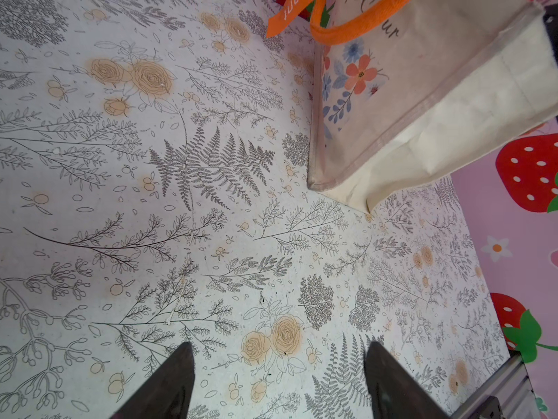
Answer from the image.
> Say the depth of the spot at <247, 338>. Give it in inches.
About 9.5 in
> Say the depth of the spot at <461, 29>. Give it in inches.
About 7.8 in
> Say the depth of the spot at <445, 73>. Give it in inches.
About 8.4 in
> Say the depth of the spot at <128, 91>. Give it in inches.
About 10.2 in
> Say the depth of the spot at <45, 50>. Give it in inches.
About 9.1 in
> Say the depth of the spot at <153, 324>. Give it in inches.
About 8.1 in
